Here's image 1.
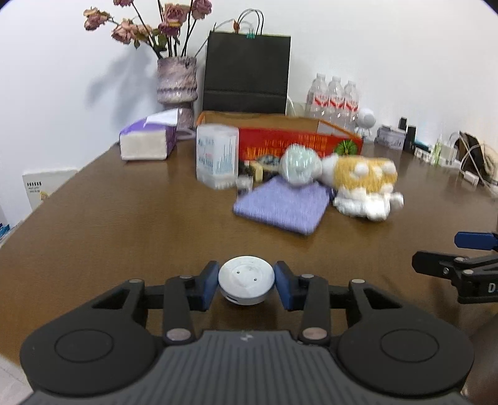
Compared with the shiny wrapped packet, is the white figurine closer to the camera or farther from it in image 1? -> farther
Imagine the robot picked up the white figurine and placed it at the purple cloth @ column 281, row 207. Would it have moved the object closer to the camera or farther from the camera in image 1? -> closer
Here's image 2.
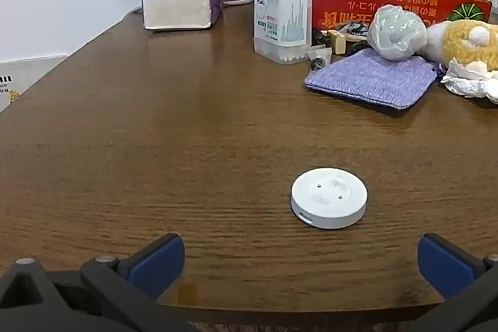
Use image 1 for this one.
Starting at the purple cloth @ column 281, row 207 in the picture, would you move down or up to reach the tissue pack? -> up
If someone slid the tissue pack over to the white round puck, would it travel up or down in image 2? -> down
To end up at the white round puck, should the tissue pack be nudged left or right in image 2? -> right
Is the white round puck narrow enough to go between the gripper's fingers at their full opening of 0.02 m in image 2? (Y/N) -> N
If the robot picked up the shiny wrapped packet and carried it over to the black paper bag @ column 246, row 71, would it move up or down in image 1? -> up
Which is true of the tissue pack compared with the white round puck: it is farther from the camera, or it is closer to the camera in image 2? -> farther
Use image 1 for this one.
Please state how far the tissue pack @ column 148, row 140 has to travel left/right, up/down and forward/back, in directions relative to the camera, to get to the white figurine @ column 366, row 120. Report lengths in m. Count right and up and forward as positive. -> [0.639, 0.199, 0.333]
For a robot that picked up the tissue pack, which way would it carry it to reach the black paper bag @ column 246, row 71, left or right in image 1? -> right
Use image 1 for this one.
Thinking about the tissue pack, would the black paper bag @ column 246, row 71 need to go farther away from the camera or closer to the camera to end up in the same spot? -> closer
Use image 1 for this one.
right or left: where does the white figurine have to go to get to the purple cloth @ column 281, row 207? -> left
